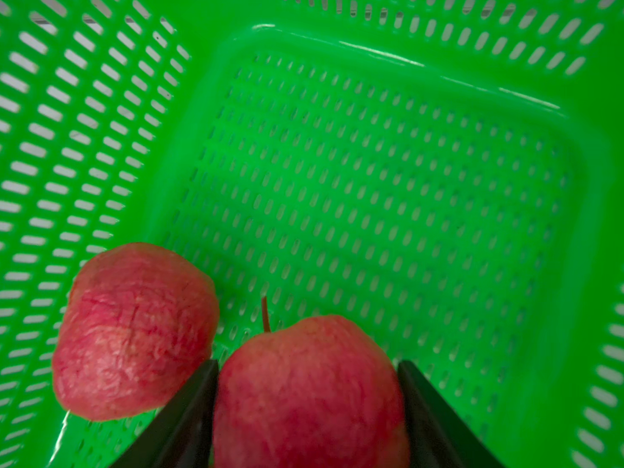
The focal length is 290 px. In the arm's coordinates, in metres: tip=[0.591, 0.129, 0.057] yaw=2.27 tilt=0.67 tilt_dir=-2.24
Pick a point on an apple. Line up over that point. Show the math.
Apple: pixel (306, 399)
Going straight down, the gripper lands at: (309, 383)
Gap right in the picture ≈ 0.004 m
Gap up in the picture ≈ 0.005 m, ignoring height (the point only appears below the landing spot because of the viewpoint)
Picture right, in the arm's axes = (cos(yaw), sin(yaw)) = (cos(2.27), sin(2.27)) = (-0.644, 0.765)
Picture up, in the arm's axes = (-sin(yaw), cos(yaw)) = (-0.765, -0.644)
Move = gap right × picture right + gap up × picture up = 0.004 × (-0.644, 0.765) + 0.005 × (-0.765, -0.644) = (-0.006, 0.000) m
Target = tip + move = (0.591, 0.129) + (-0.006, 0.000) = (0.585, 0.129) m
Length of the move = √((-0.006)² + 0.000²) = 0.006 m
Lined up to begin with (within 0.02 m)? 0.006 < 0.02, so yes
